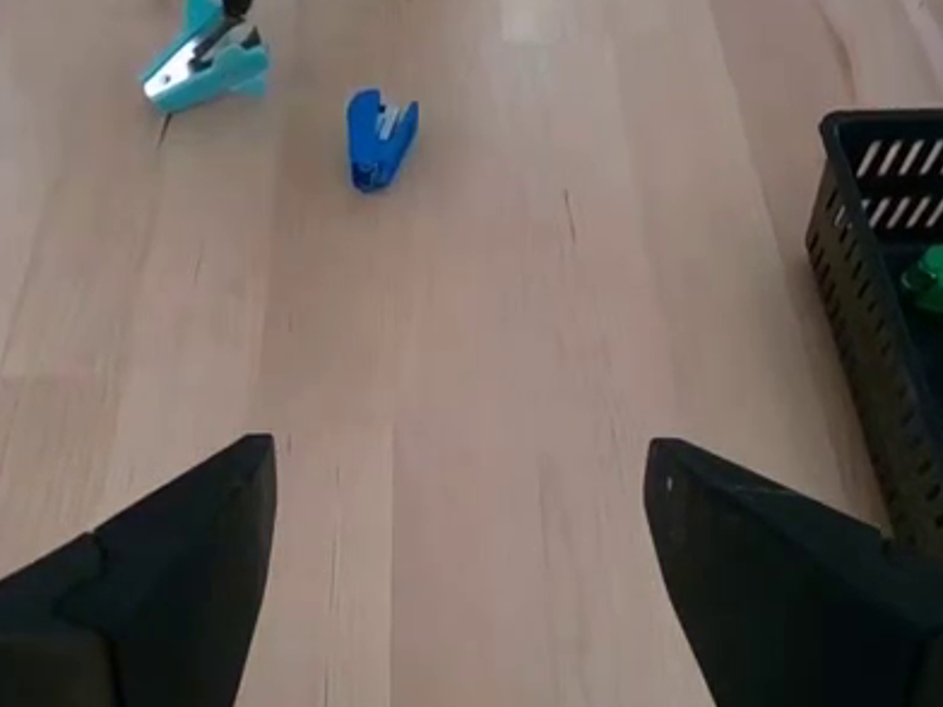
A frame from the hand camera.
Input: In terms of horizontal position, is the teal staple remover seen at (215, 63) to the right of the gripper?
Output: No
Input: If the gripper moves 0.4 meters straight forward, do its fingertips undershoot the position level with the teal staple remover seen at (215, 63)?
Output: No
